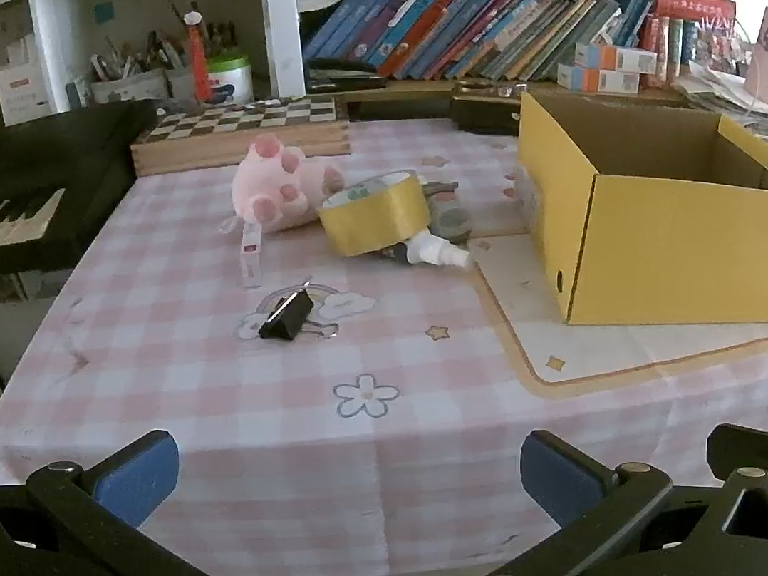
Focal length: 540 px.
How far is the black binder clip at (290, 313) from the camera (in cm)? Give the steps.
Actual size ≈ 4.4 cm
Edges: (272, 338), (308, 291)
Size in the image = √((308 - 272)² + (338 - 291)²) = 59 px
Distance = focal length · actual size / size in the image = 540 · 4.4 / 59 = 40.3 cm
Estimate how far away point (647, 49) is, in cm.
77.3
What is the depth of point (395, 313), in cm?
38.8
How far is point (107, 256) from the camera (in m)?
0.49
